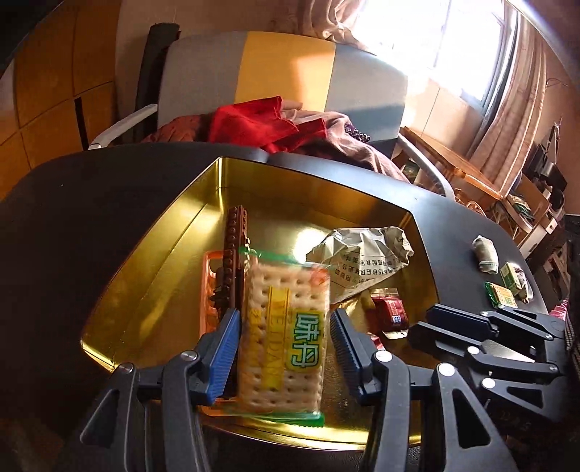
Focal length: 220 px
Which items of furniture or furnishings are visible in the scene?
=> A table, a chair and curtains
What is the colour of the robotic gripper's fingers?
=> Black
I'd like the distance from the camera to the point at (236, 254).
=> 16.6 centimetres
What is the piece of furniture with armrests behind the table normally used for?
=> Sitting
